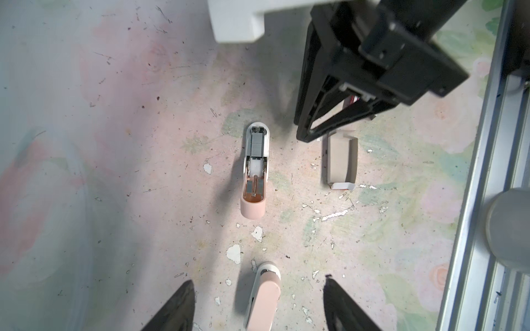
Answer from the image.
Ignoring sideways offset, the closed pink stapler at [264, 298] is ahead of the fingertips along the gripper's axis by 5cm.
To face the closed pink stapler at [264, 298] head-on, the arm should shift in its camera frame down.
